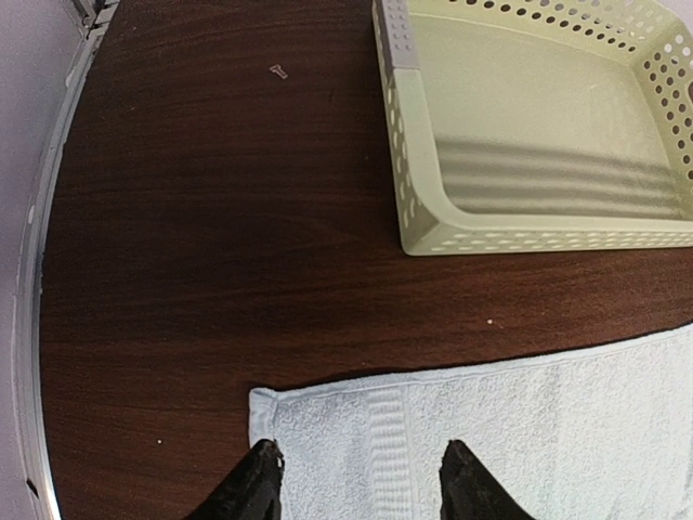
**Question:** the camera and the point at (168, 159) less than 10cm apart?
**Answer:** no

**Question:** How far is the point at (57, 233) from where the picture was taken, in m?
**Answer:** 0.179m

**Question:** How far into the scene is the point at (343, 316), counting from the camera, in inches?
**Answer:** 7.4in

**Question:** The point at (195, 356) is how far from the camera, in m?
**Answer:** 0.176m

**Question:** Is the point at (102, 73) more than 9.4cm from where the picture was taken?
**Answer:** yes

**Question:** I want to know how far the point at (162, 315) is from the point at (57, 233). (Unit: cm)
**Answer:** 9.8cm

